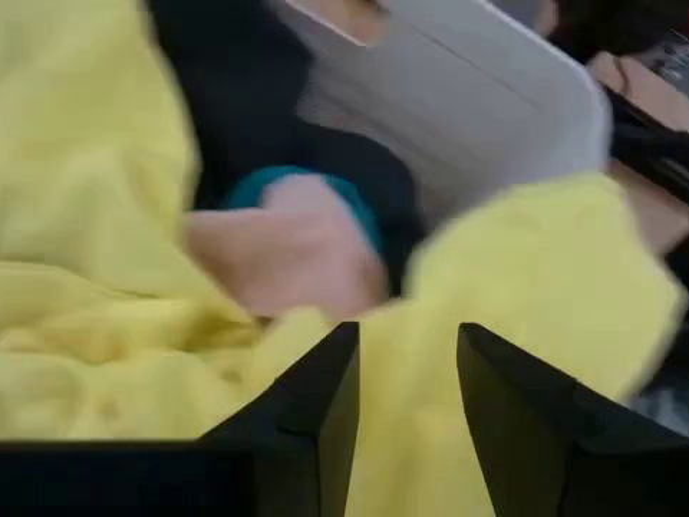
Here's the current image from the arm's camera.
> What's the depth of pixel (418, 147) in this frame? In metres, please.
0.267 m
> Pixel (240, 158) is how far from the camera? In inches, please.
9.7 in
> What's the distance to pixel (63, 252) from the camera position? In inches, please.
6.4 in
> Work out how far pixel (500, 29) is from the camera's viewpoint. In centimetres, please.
19.3 cm
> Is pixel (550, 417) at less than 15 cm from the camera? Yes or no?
Yes
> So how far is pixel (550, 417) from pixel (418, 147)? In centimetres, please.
22.2 cm
